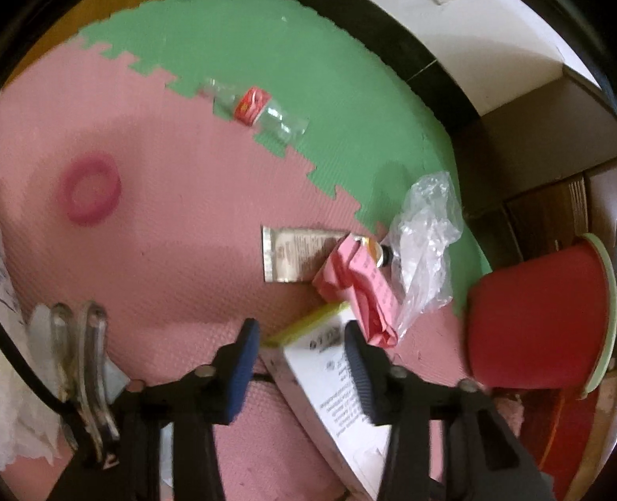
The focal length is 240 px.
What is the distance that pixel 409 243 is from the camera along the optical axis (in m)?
0.203

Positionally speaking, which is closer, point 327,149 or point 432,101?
point 327,149

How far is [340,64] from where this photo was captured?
32.2cm

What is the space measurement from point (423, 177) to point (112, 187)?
280mm

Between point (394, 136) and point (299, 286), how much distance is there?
289 mm

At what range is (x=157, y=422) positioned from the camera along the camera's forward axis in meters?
0.056

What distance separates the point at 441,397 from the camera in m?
0.060

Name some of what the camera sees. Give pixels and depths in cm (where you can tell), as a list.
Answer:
- clear bottle (253,106)
- pink ring (92,193)
- red bin (535,317)
- flattened tube (299,254): 17.7 cm
- clear plastic bag (425,238)

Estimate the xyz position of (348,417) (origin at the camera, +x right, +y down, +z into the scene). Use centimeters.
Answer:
(2.4, 9.3, 11.1)

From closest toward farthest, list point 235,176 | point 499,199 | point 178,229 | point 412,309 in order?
point 178,229
point 235,176
point 412,309
point 499,199

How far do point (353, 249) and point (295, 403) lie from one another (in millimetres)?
107

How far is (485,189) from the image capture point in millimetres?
386

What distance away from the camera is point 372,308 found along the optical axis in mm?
159

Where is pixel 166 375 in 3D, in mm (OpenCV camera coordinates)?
(-82, 71, 108)

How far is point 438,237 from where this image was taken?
0.702 feet

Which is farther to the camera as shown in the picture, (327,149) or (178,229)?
(327,149)

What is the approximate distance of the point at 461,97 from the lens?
47.2 centimetres
